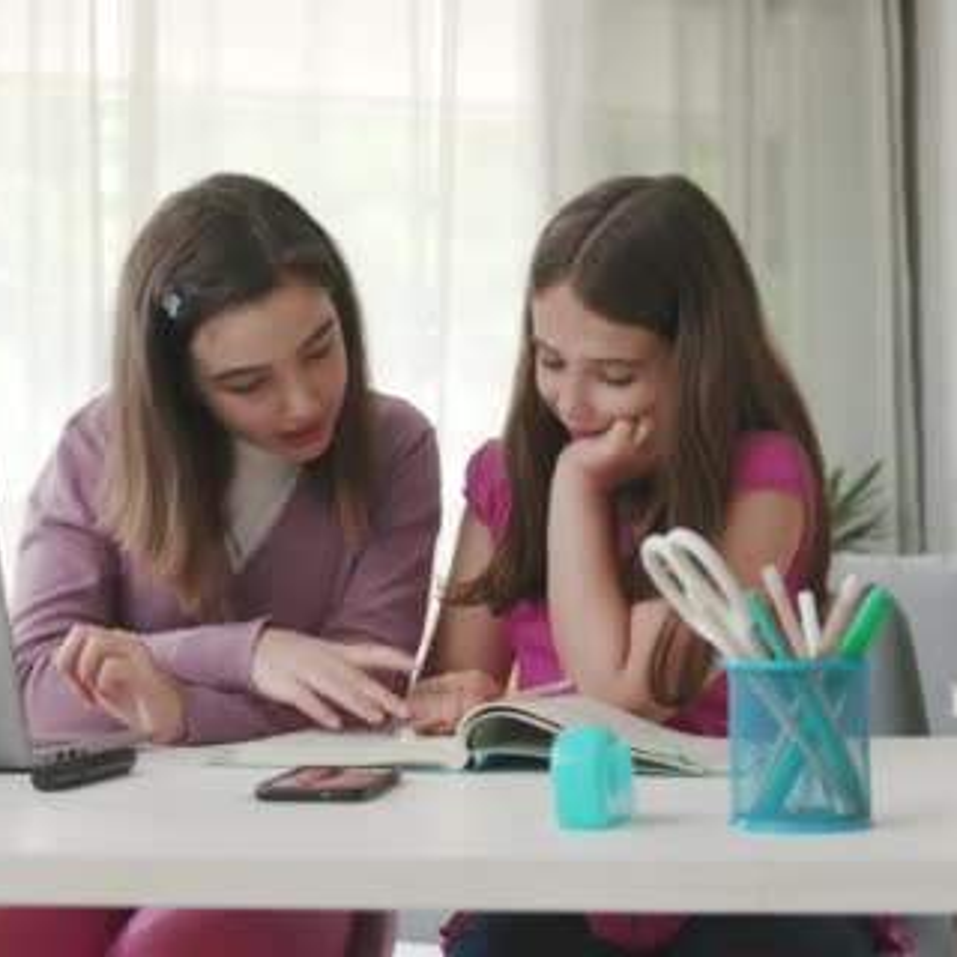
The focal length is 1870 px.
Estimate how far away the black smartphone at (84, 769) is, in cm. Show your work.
Edge pixels: (29, 778), (138, 755)
Real size parallel to the image plane ≈ 6.6 cm
Apparent size = sqrt((138 - 29)^2 + (778 - 755)^2) = 111 px
Depth = focal length * real size / apparent size = 1870 * 6.6 / 111 = 111.2 cm
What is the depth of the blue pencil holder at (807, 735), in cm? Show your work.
Edge pixels: (798, 660), (798, 833)
Real size parallel to the image plane ≈ 8.2 cm
Apparent size = 833 - 660 = 173 px
Depth = focal length * real size / apparent size = 1870 * 8.2 / 173 = 88.6 cm
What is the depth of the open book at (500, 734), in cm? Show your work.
Edge pixels: (219, 750), (729, 760)
Real size parallel to the image plane ≈ 31.6 cm
Apparent size = sqrt((729 - 219)^2 + (760 - 750)^2) = 510 px
Depth = focal length * real size / apparent size = 1870 * 31.6 / 510 = 115.9 cm
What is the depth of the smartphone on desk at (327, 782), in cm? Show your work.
Edge pixels: (258, 784), (396, 784)
Real size parallel to the image plane ≈ 7.6 cm
Apparent size = 396 - 258 = 138 px
Depth = focal length * real size / apparent size = 1870 * 7.6 / 138 = 103.0 cm
